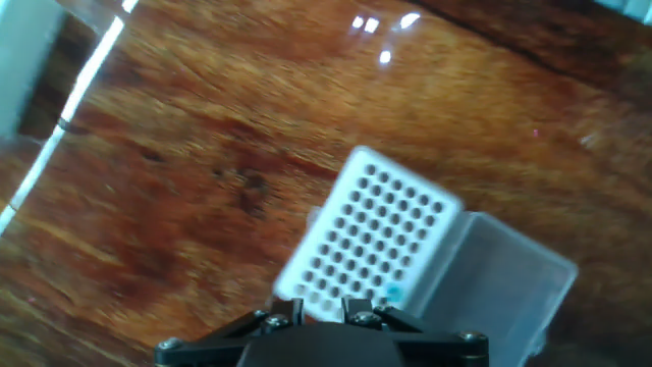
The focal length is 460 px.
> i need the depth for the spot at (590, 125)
Around 37.0 cm.
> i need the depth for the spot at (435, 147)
Around 37.3 cm.
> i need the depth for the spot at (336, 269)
Around 31.3 cm.
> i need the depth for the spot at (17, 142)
Around 38.5 cm.
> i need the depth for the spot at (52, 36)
Around 38.8 cm.
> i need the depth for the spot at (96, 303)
Around 37.4 cm.
